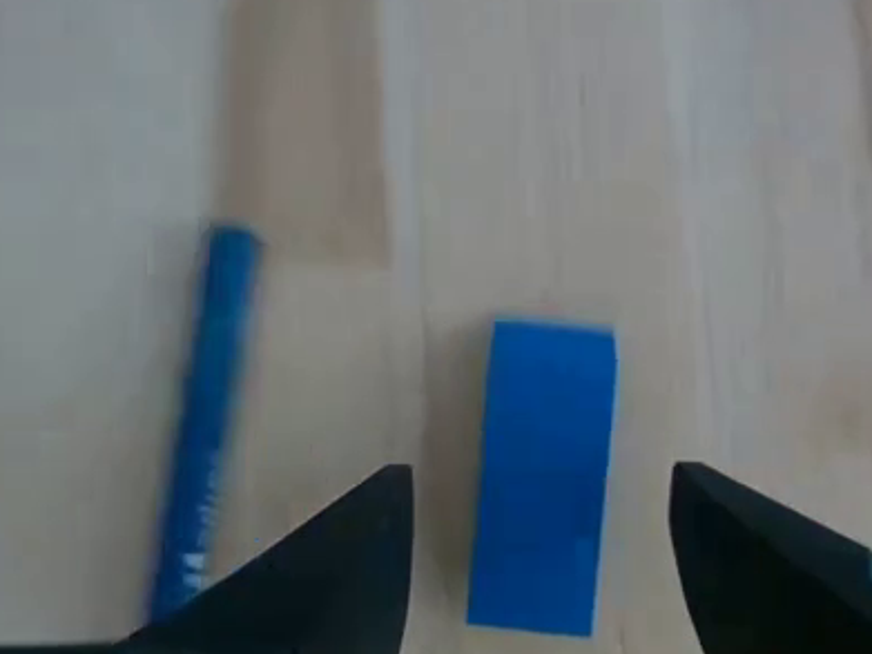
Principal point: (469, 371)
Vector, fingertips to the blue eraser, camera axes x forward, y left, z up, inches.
[0.4, 0.0, 0.0]
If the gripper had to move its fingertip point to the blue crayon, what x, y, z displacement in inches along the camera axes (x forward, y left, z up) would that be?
[0.5, 2.3, 0.4]
